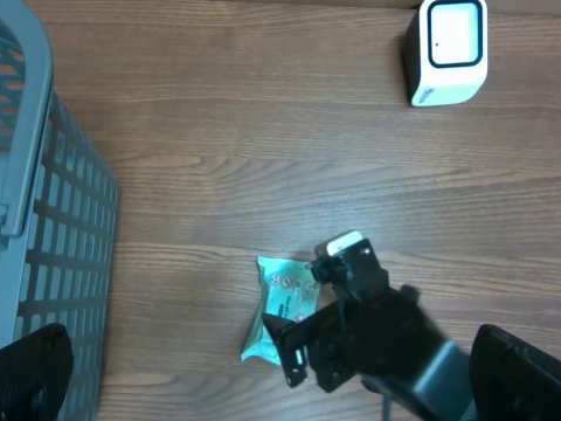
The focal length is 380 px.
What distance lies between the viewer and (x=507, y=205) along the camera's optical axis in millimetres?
531

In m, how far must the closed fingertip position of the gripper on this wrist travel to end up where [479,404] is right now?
0.051

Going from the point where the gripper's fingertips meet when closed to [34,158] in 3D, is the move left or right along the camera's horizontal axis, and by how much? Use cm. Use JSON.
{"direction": "left", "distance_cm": 14.6}

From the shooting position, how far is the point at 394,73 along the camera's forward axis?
0.563 metres

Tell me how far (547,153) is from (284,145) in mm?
375

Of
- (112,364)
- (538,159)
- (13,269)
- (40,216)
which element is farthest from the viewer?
(538,159)

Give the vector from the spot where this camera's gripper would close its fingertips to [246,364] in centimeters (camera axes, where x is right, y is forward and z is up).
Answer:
(-3.9, 37.4, -15.7)

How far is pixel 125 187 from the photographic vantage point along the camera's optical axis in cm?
50.6

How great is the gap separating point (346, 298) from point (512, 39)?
52.1 cm

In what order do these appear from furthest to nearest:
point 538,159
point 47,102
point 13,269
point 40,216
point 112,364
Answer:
point 538,159
point 112,364
point 40,216
point 47,102
point 13,269

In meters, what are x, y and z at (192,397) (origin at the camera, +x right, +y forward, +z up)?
(-0.108, 0.457, -0.228)

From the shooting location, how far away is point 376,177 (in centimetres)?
52.9

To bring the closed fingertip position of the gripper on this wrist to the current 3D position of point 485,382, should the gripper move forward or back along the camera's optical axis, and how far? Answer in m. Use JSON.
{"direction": "back", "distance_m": 0.018}

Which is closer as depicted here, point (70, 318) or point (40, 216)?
point (40, 216)

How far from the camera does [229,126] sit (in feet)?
1.747

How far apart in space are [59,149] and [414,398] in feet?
0.997

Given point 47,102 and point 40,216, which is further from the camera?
point 40,216

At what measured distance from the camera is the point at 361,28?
576mm

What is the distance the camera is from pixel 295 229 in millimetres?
507

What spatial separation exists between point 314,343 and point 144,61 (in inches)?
18.07

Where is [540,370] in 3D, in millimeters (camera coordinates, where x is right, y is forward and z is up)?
(45, 67, -28)

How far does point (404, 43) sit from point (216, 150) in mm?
316

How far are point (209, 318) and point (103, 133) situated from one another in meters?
0.294

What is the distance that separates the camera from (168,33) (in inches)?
21.97

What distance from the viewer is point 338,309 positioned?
1.099ft

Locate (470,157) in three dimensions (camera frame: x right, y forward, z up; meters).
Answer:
(0.267, 0.543, 0.075)
